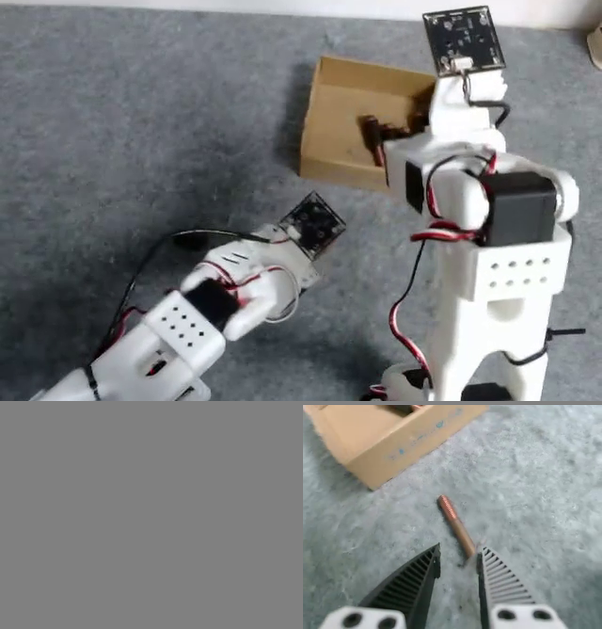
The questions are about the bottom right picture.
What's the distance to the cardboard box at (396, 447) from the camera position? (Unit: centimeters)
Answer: Depth: 19.0cm.
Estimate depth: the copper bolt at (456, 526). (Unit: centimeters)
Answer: It's 18.8cm away.
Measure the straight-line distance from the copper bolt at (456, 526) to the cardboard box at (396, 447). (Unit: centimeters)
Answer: Somewhere around 8.9cm.
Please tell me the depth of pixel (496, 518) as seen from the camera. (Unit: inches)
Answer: 7.4in, roughly.
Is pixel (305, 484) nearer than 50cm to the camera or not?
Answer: yes
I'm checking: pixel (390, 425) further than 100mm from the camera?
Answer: yes
